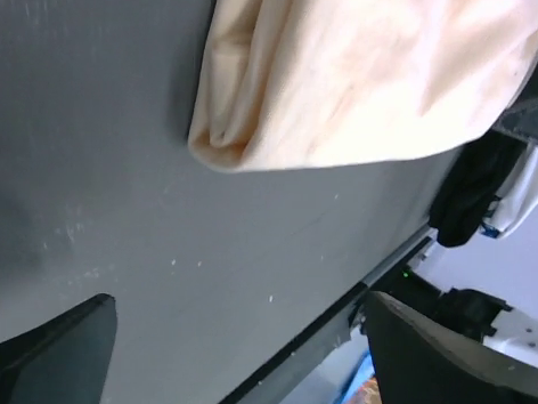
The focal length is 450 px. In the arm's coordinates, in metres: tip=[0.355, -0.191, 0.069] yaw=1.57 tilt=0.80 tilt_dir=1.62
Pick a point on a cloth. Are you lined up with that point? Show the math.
Cloth: at (333, 67)
Where the gripper would land if it went straight down: (141, 224)
Offset right in the image ≈ 0.069 m
Offset up in the image ≈ 0.050 m
Image right, in the arm's axes = (cos(yaw), sin(yaw)) = (cos(1.57), sin(1.57)) = (0.001, 1.000)
Image up, in the arm's axes = (-sin(yaw), cos(yaw)) = (-1.000, 0.001)
Move = offset right × image right + offset up × image up = 0.069 × (0.001, 1.000) + 0.050 × (-1.000, 0.001) = (-0.050, 0.069) m
Target = tip + move = (0.355, -0.191) + (-0.050, 0.069) = (0.305, -0.122) m
Distance to move = √((-0.050)² + 0.069²) = 0.085 m
Lined up (within 0.02 m)? 0.085 ≥ 0.02, so no
